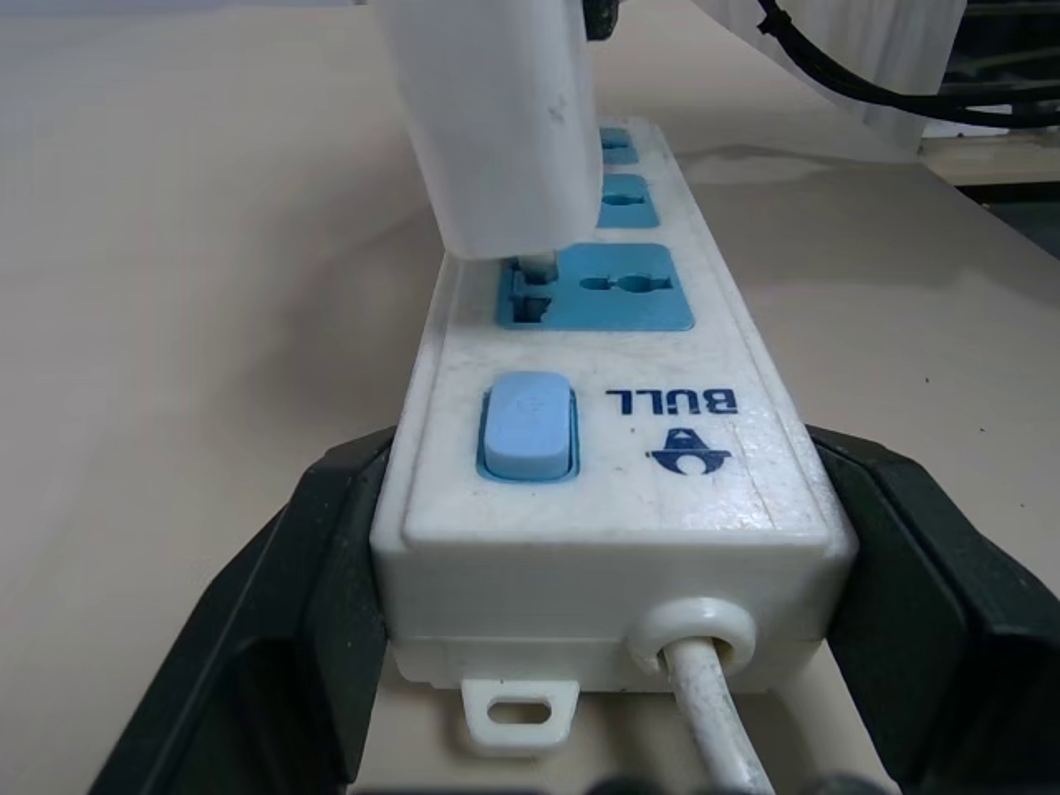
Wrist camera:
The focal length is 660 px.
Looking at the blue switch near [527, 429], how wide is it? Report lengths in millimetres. I'd put it at 11 millimetres.
